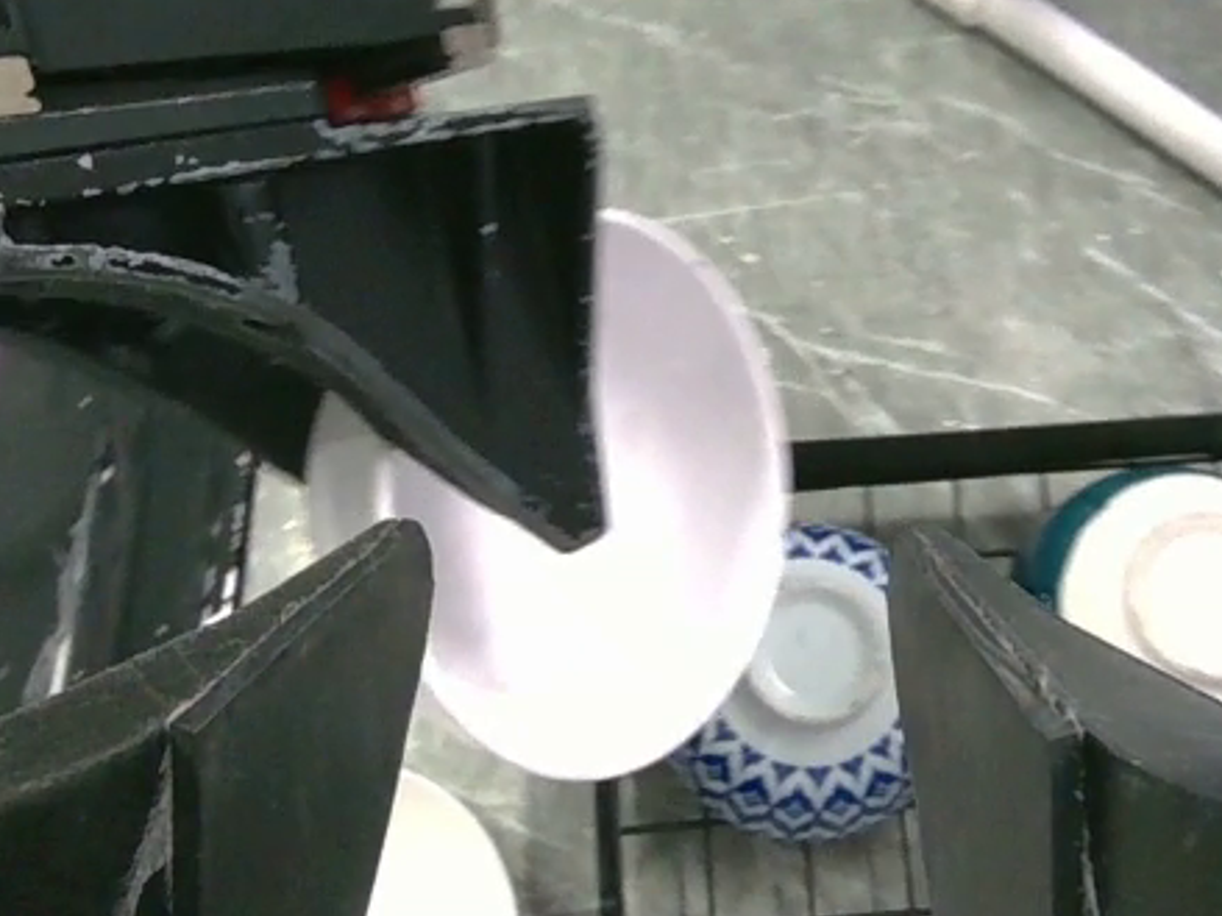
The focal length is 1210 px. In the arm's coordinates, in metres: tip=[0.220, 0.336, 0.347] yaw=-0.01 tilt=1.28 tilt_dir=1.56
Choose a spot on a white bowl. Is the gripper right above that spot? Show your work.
White bowl: at (591, 652)
Spot straight below the gripper: (677, 703)
Offset right in the picture ≈ -0.019 m
Offset up in the picture ≈ 0.012 m
Picture right, in the arm's axes = (cos(yaw), sin(yaw)) = (cos(-0.01), sin(-0.01)) = (1.000, -0.010)
Picture up, in the arm's axes = (-sin(yaw), cos(yaw)) = (0.010, 1.000)
Move = offset right × picture right + offset up × picture up = -0.019 × (1.000, -0.010) + 0.012 × (0.010, 1.000) = (-0.019, 0.012) m
New position = tip + move = (0.220, 0.336) + (-0.019, 0.012) = (0.201, 0.348) m
Distance to move = √((-0.019)² + 0.012²) = 0.022 m
Lined up (within 0.02 m)? 0.022 ≥ 0.02, so no
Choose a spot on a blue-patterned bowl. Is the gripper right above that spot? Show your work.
Blue-patterned bowl: at (794, 764)
Spot straight below the gripper: (677, 703)
Offset right in the picture ≈ 0.035 m
Offset up in the picture ≈ 0.007 m, ignoring height (the point only appears below the landing spot because of the viewpoint)
Picture right, in the arm's axes = (cos(yaw), sin(yaw)) = (cos(-0.01), sin(-0.01)) = (1.000, -0.010)
Picture up, in the arm's axes = (-sin(yaw), cos(yaw)) = (0.010, 1.000)
Move = offset right × picture right + offset up × picture up = 0.035 × (1.000, -0.010) + 0.007 × (0.010, 1.000) = (0.035, 0.007) m
New position = tip + move = (0.220, 0.336) + (0.035, 0.007) = (0.255, 0.343) m
Distance to move = √(0.035² + 0.007²) = 0.036 m
Lined up (within 0.02 m)? 0.036 ≥ 0.02, so no
